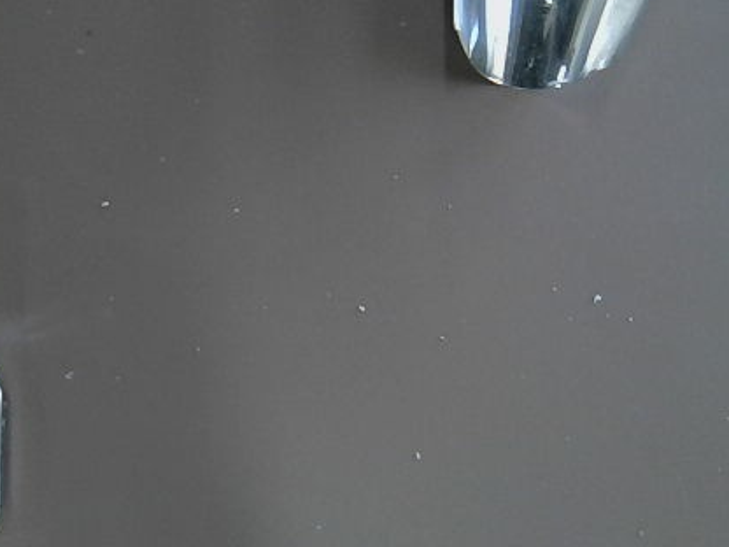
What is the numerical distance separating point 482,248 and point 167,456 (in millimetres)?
165

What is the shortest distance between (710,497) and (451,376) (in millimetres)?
130

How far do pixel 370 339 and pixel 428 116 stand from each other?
10.0cm

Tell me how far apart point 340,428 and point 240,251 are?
89 mm

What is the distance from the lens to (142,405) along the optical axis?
1.141ft

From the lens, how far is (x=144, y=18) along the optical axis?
344 mm

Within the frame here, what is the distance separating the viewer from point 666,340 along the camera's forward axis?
36.3 cm

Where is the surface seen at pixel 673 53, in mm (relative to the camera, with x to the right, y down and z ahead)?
(134, -95, 360)

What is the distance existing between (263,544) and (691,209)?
0.24m

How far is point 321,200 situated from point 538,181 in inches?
3.74

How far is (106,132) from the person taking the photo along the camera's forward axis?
13.56 inches

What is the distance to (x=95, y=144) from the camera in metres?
0.34

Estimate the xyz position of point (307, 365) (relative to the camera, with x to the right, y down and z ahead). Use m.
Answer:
(-0.025, 0.040, 0.352)

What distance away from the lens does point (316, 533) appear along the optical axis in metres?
0.35

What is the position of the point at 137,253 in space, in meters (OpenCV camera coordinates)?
(-0.098, -0.009, 0.346)

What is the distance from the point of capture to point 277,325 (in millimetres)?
351

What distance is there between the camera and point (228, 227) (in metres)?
0.35

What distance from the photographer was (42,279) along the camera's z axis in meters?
0.34
